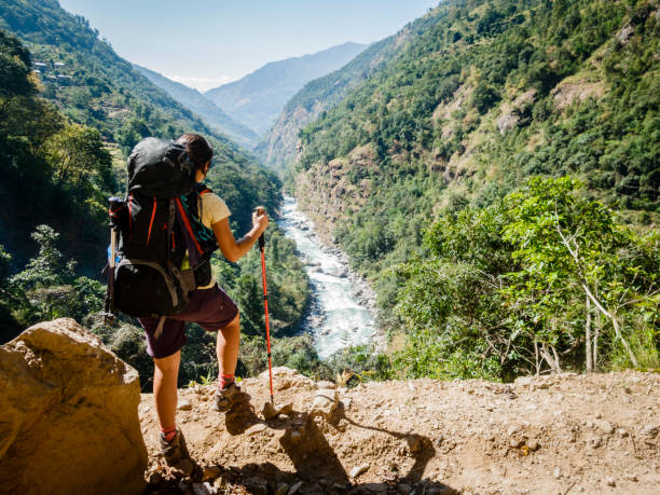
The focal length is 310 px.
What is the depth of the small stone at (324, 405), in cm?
282.6
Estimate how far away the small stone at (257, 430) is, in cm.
253.5
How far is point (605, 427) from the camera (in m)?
2.189
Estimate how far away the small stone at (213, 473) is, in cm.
209.7
